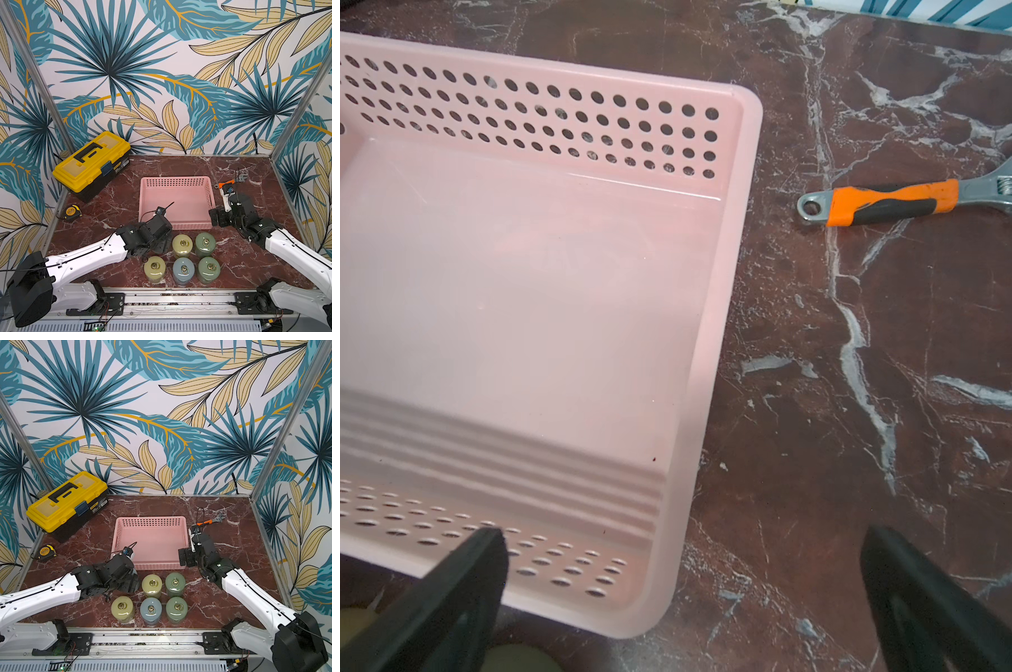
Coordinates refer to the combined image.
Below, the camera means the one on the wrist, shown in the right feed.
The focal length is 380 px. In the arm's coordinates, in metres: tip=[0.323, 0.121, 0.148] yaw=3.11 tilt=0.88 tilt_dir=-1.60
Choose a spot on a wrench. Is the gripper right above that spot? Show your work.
Wrench: at (910, 200)
Spot straight below the gripper: (684, 533)
Gap right in the image ≈ 0.162 m
Gap up in the image ≈ 0.198 m
Image right, in the arm's axes = (cos(yaw), sin(yaw)) = (cos(3.11), sin(3.11)) = (-1.000, 0.032)
Image up, in the arm's axes = (-sin(yaw), cos(yaw)) = (-0.032, -1.000)
Move = gap right × image right + gap up × image up = 0.162 × (-1.000, 0.032) + 0.198 × (-0.032, -1.000) = (-0.168, -0.193) m
Target = tip + move = (0.323, 0.121) + (-0.168, -0.193) = (0.155, -0.072) m
Distance to move = √((-0.168)² + (-0.193)²) = 0.256 m
Lined up (within 0.02 m)? 0.256 ≥ 0.02, so no
